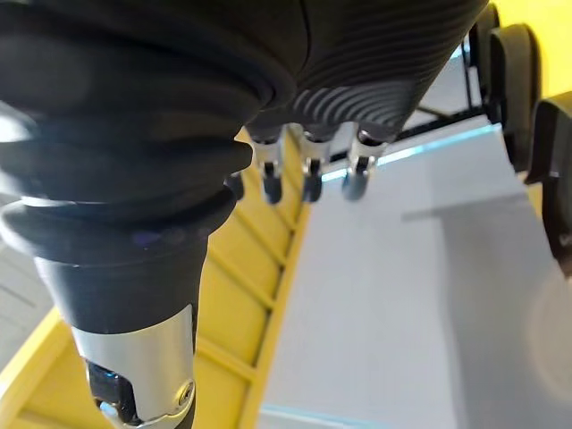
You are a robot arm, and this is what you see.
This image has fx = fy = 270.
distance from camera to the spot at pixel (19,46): 4 cm
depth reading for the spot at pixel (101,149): 5 cm
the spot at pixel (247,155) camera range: 8 cm
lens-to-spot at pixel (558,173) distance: 33 cm
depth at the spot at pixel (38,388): 29 cm
